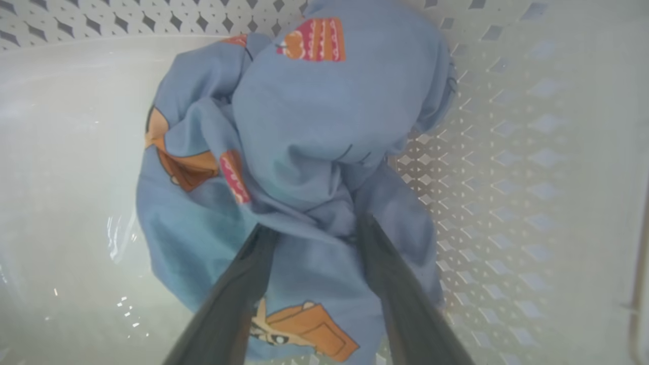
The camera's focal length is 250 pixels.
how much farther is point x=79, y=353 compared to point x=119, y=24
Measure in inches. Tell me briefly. Around 1.6 in, I think.
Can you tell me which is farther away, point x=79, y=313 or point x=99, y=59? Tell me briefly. Point x=79, y=313, it's more distant.
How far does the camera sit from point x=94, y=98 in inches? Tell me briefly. Depth: 5.3 in.
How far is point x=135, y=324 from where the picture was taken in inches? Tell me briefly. Roughly 6.2 in.
